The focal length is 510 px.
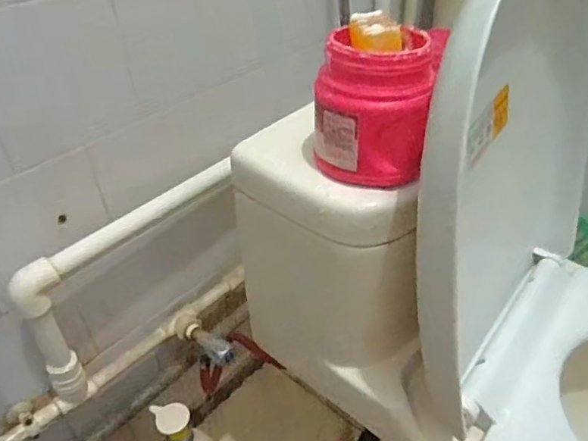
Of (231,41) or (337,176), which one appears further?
(231,41)

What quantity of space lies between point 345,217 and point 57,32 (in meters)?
0.34

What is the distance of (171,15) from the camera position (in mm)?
589

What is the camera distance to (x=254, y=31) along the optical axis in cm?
68.4

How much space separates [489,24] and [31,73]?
0.42 m

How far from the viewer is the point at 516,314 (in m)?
0.57

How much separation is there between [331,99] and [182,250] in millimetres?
451

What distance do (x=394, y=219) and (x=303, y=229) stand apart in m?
0.08

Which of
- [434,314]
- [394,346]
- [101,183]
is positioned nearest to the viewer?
[434,314]

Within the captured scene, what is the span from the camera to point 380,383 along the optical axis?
514 mm

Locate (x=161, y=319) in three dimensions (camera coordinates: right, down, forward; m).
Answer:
(-0.204, 0.155, 0.794)

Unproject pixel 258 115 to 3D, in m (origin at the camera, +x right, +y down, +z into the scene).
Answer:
(-0.048, -0.149, 0.732)

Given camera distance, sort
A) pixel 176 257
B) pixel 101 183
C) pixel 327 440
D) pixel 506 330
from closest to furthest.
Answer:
1. pixel 506 330
2. pixel 101 183
3. pixel 176 257
4. pixel 327 440

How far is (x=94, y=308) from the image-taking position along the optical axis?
68.6 centimetres

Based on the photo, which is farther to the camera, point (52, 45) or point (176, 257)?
point (176, 257)

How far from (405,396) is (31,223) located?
0.44 metres

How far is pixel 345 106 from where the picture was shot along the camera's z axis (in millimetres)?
386

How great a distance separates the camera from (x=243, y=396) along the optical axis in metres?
0.96

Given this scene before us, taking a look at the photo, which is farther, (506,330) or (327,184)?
(506,330)

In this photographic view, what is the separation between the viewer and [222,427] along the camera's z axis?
945 millimetres

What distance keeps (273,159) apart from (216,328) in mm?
571

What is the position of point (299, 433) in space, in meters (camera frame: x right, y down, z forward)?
(0.013, 0.393, 0.921)

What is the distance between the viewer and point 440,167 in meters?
0.34
